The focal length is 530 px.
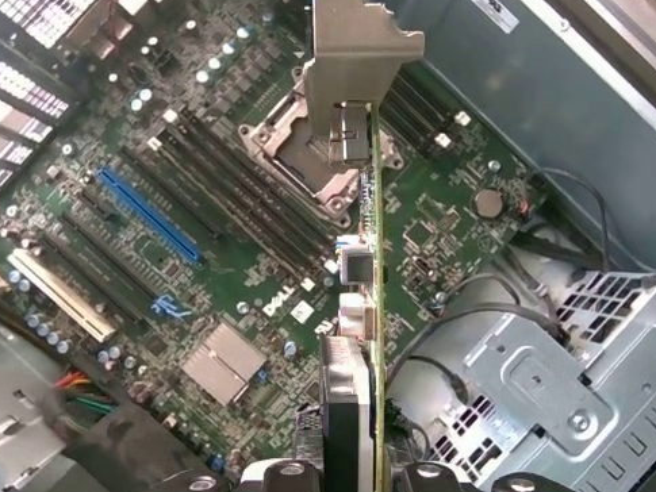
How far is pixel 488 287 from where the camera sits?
1.276 ft

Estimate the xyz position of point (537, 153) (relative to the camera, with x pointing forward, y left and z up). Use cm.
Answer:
(36.3, -14.2, 6.2)

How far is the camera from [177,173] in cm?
37.4

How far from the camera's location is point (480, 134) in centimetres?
38.3

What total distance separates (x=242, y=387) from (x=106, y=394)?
90 millimetres

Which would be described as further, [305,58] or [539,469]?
[305,58]

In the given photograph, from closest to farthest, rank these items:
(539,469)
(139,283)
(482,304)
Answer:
(539,469), (482,304), (139,283)

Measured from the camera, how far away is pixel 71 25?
0.337 metres

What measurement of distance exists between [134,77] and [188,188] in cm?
8.5

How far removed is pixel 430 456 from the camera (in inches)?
14.75

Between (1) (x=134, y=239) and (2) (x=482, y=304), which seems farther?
(1) (x=134, y=239)

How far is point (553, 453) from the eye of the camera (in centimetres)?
30.0

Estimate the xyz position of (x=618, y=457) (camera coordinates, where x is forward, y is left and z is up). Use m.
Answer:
(0.300, -0.168, -0.122)

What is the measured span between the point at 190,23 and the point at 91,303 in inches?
8.10

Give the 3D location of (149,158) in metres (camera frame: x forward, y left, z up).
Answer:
(0.374, 0.125, 0.061)

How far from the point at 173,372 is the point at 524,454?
9.27 inches

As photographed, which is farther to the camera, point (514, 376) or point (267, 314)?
point (267, 314)

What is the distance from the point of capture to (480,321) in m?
0.384

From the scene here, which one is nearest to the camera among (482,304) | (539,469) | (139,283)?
(539,469)

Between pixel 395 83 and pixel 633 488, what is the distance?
29.6cm

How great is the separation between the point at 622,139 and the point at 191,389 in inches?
12.18

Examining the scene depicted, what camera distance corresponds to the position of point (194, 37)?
1.238 feet

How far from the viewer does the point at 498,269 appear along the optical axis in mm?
392
